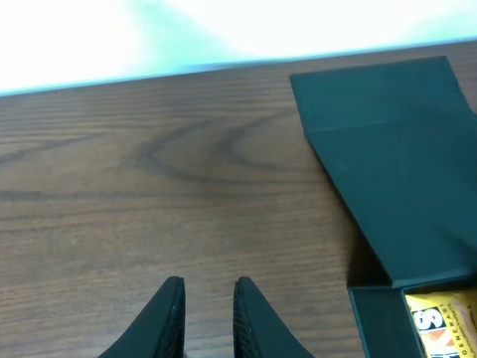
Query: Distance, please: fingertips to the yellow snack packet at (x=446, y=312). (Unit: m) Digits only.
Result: 0.25
